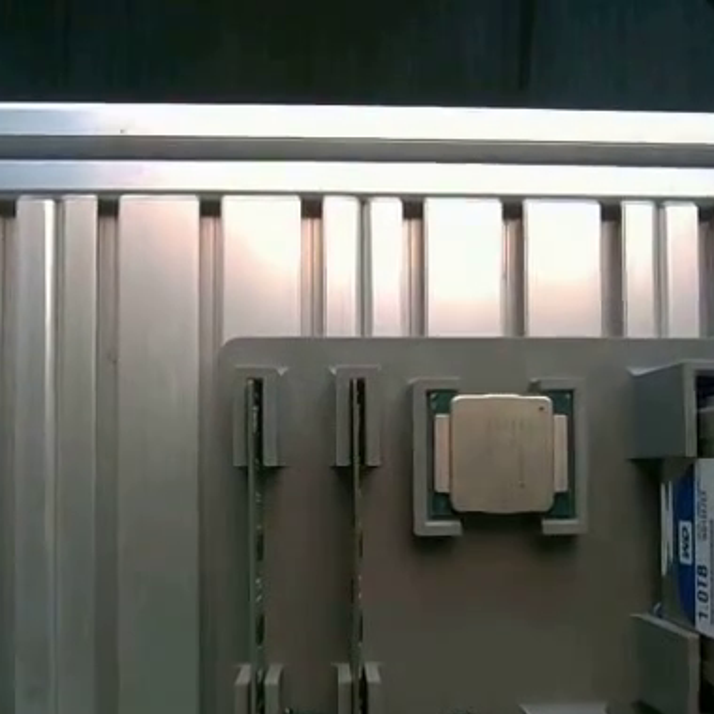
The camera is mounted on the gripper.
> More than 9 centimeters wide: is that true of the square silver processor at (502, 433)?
No.
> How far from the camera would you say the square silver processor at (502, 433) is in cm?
27.0
